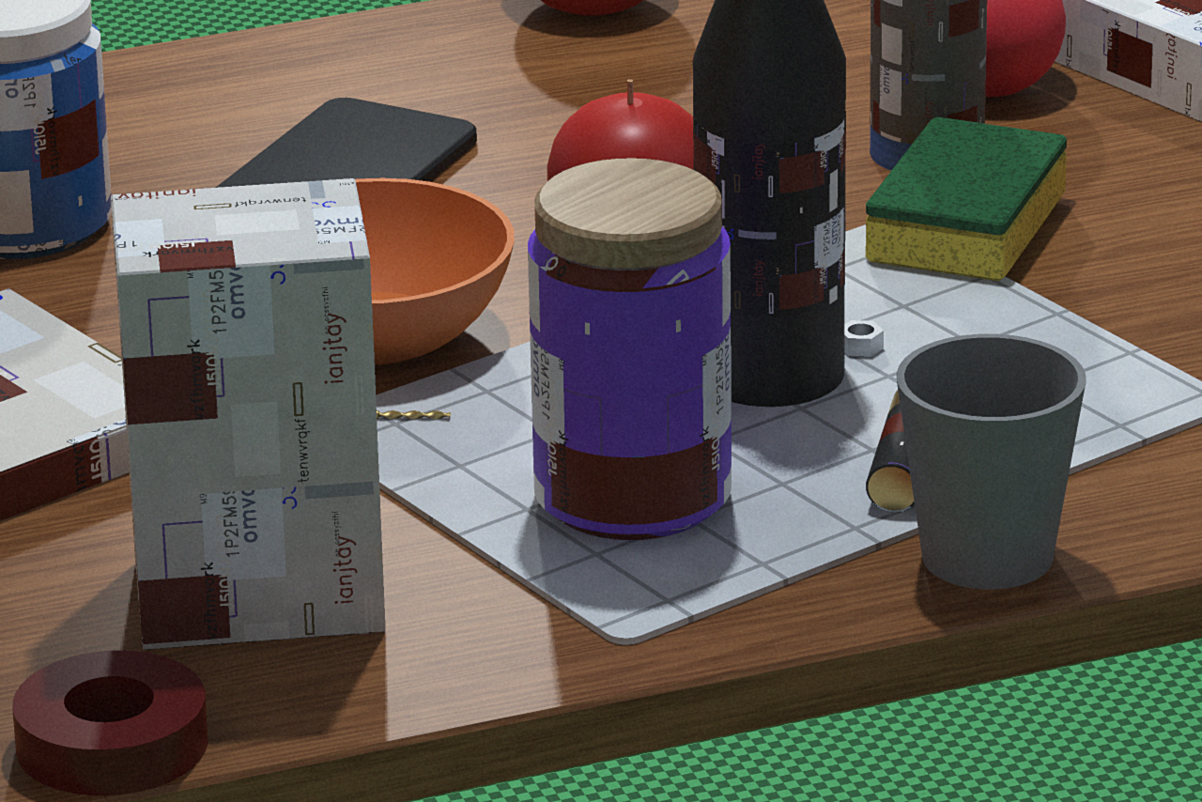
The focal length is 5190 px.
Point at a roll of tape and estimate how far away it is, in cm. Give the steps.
Location: (86, 732)
Opposite edges: (14, 729), (205, 717)
Apparent size = √((205 - 14)² + (729 - 717)²) = 191 px
Real size ≈ 6.7 cm
Depth = focal length × real size / apparent size = 5190 × 6.7 / 191 = 182.1 cm
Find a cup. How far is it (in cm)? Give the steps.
Location: (989, 454)
Opposite edges: (991, 334), (991, 589)
Apparent size = 589 - 334 = 255 px
Real size ≈ 9.7 cm
Depth = focal length × real size / apparent size = 5190 × 9.7 / 255 = 197.4 cm
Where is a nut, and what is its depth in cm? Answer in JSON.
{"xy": [863, 338], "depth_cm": 210.1}
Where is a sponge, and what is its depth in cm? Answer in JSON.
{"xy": [965, 198], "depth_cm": 217.1}
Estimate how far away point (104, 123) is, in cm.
220.9
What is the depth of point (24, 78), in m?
2.161
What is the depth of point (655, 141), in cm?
216.1
